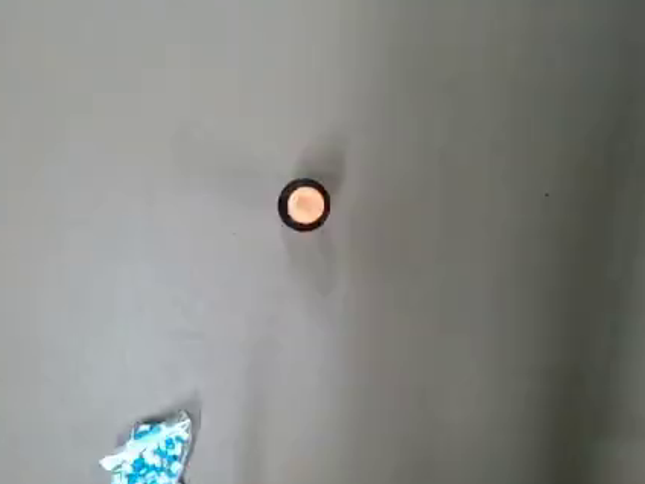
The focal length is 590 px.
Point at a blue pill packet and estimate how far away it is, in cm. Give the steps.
Pixel: (146, 474)
Endpoints: (99, 461), (187, 461)
Span in pixels = 187 - 99 = 88 px
True span ≈ 9.0 cm
Distance from the camera = focal length · true span / span in pixels = 590 · 9.0 / 88 = 60.3 cm
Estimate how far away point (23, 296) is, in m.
0.584
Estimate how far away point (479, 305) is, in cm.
58.0
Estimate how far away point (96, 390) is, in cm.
60.1
